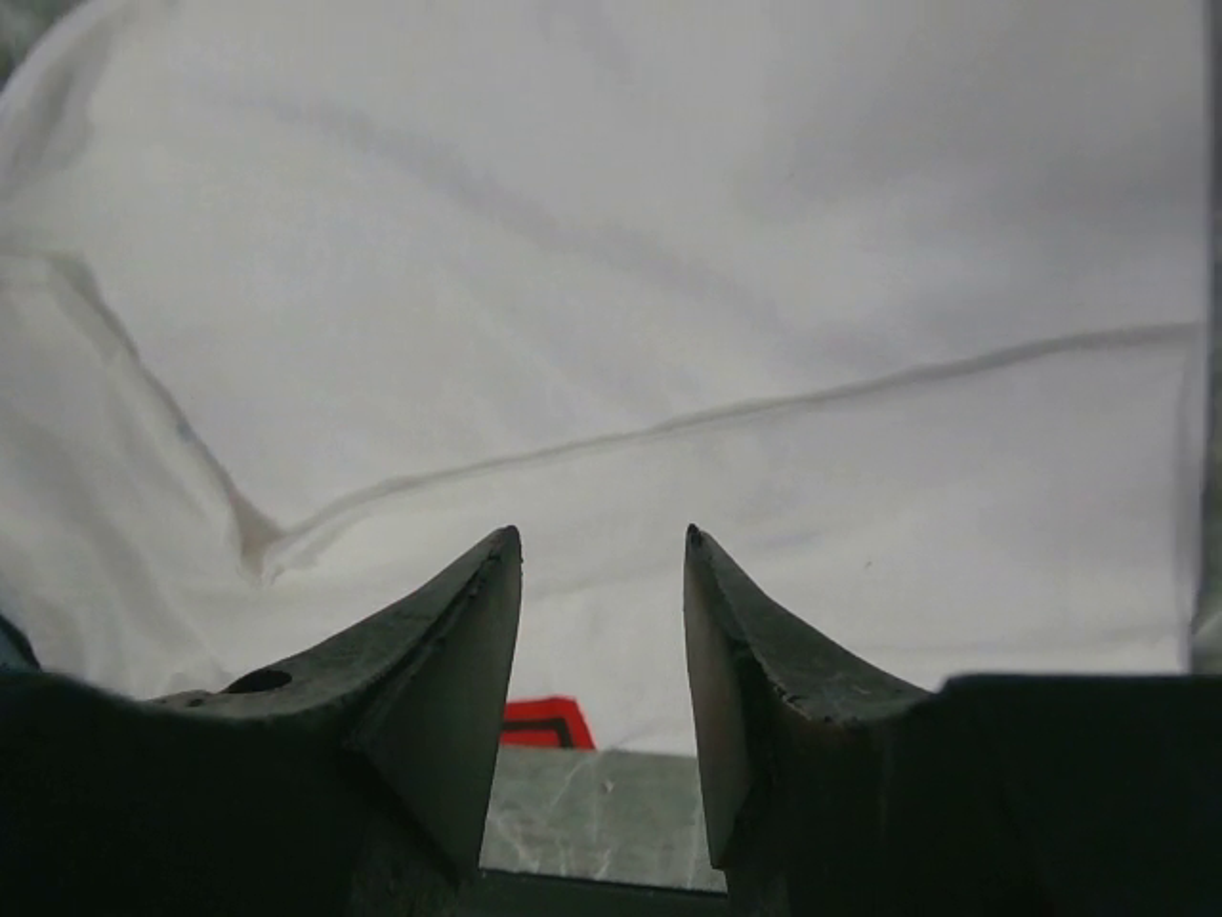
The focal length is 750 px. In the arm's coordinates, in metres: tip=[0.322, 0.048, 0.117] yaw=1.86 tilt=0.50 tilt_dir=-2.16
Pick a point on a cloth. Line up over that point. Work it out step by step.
Cloth: at (379, 281)
Spot straight below the gripper: (725, 361)
Offset right in the image ≈ -0.126 m
Offset up in the image ≈ 0.016 m
Image right, in the arm's axes = (cos(yaw), sin(yaw)) = (cos(1.86), sin(1.86)) = (-0.285, 0.958)
Image up, in the arm's axes = (-sin(yaw), cos(yaw)) = (-0.958, -0.285)
Move = offset right × image right + offset up × image up = -0.126 × (-0.285, 0.958) + 0.016 × (-0.958, -0.285) = (0.021, -0.125) m
Goal = tip + move = (0.322, 0.048) + (0.021, -0.125) = (0.343, -0.077) m
Length of the move = √(0.021² + (-0.125)²) = 0.127 m
Lined up to begin with (within 0.02 m)? 0.127 ≥ 0.02, so no
